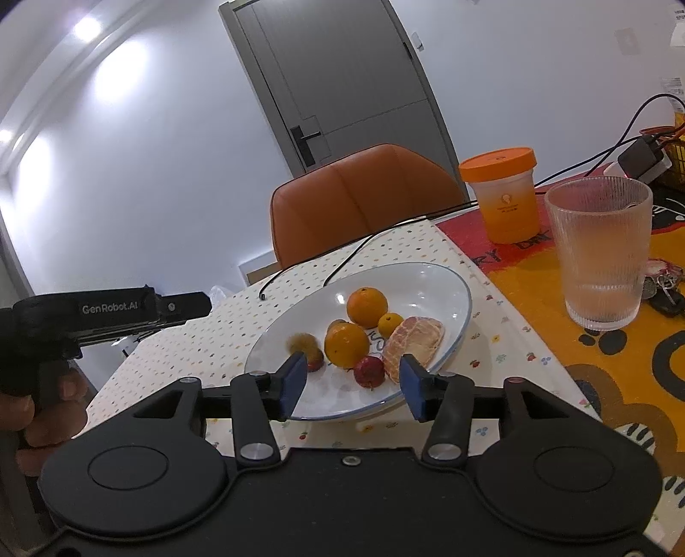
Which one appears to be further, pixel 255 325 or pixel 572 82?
pixel 572 82

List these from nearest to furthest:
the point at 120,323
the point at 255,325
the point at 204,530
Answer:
the point at 204,530, the point at 120,323, the point at 255,325

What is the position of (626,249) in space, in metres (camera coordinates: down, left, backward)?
(-0.022, -0.175, -0.148)

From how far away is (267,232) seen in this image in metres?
1.794

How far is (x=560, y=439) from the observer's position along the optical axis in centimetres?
5.3

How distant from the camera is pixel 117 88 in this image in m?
1.346

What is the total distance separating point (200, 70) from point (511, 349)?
1.999m

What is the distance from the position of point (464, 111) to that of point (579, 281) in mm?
1397

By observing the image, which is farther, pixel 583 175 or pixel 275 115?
pixel 275 115

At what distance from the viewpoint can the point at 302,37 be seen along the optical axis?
1.355 m

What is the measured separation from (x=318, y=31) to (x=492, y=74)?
1.049 m

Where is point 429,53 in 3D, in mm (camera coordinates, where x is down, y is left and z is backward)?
(-1139, -383, -1248)

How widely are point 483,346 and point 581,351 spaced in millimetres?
79

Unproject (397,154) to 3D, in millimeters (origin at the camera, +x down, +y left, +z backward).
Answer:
(-331, -114, -762)

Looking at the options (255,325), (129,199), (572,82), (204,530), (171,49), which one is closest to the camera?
(204,530)

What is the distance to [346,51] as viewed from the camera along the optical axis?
1404mm

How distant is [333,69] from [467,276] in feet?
5.305

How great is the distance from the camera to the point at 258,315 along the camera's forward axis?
478 millimetres

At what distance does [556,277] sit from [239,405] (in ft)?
1.011

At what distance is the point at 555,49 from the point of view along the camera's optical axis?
1.680 feet

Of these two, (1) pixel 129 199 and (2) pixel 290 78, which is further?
(1) pixel 129 199

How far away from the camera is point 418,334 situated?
0.250 m

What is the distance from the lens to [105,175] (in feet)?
5.118
